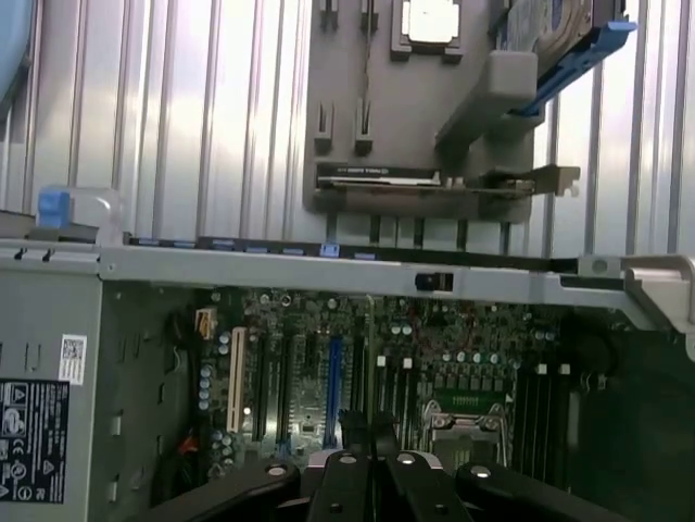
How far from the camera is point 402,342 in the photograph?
14.57 inches

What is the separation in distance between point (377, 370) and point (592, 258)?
0.640ft

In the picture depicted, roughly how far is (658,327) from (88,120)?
1.528 ft

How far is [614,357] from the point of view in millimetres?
315

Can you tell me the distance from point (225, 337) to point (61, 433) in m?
0.150

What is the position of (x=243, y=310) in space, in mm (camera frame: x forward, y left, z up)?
(368, 88, -38)

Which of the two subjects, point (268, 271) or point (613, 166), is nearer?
point (268, 271)

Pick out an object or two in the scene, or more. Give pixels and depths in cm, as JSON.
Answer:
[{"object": "motherboard", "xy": [326, 359], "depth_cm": 36.9}, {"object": "processor socket", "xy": [462, 418], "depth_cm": 36.7}]

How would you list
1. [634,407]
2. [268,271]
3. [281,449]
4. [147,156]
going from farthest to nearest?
[147,156]
[281,449]
[634,407]
[268,271]

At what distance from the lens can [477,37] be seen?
15.17 inches

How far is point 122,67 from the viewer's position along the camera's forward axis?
1.265ft

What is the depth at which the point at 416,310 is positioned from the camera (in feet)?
1.214

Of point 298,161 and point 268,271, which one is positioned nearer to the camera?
point 268,271

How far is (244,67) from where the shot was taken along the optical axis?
0.388 m

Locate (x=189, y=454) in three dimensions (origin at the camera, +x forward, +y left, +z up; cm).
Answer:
(33.7, 12.5, -14.9)

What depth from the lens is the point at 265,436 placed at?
0.367 m

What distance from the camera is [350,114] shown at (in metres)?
0.379

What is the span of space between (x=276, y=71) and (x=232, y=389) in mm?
285
